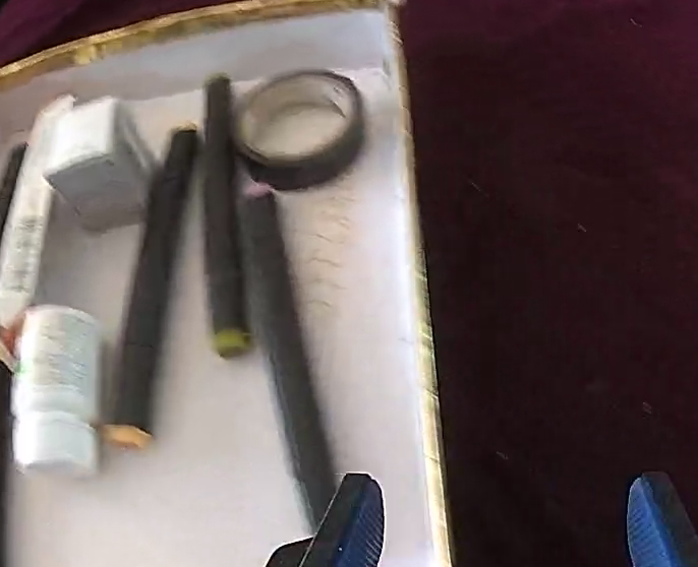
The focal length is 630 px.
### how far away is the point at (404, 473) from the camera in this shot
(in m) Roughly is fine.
0.20

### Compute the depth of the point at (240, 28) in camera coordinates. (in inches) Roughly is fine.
11

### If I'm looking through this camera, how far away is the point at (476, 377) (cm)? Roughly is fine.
21

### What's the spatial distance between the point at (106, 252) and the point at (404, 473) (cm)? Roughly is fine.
16

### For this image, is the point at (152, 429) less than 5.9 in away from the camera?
No.

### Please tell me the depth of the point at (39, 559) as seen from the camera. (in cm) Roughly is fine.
20

